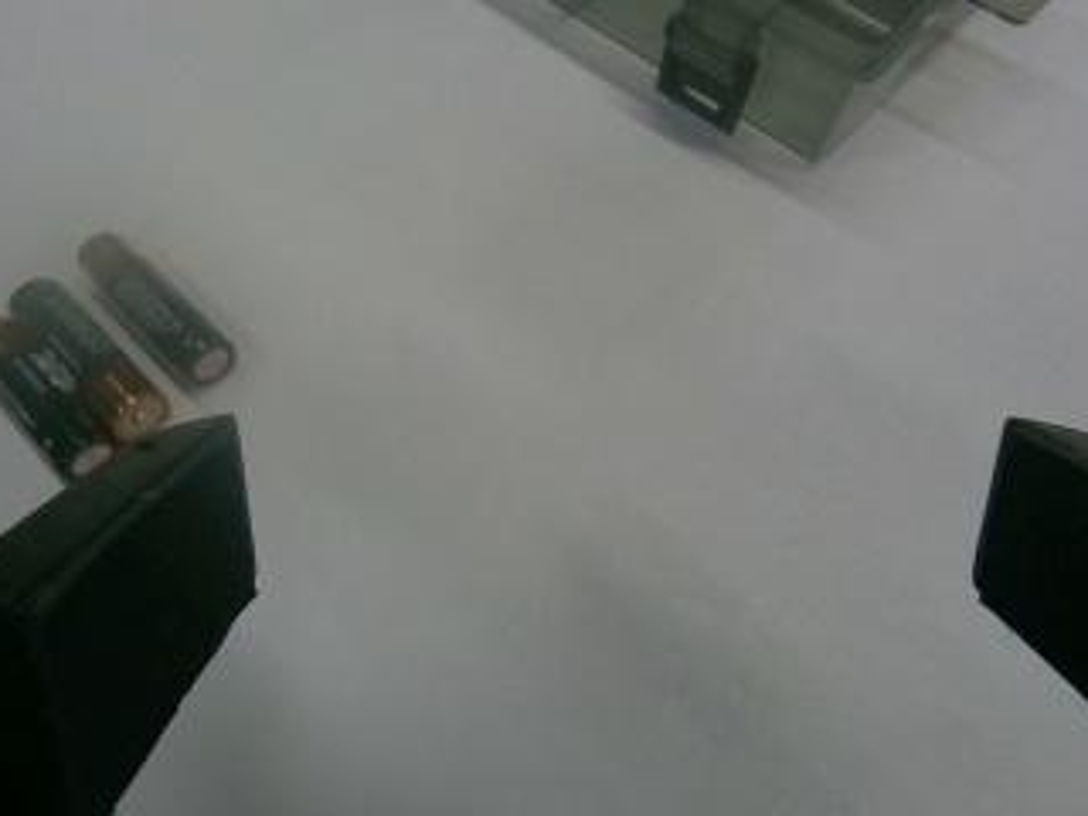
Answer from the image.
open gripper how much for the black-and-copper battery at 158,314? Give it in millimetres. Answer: Approximately 16 millimetres.
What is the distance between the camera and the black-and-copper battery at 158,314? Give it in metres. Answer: Approximately 0.186 metres.
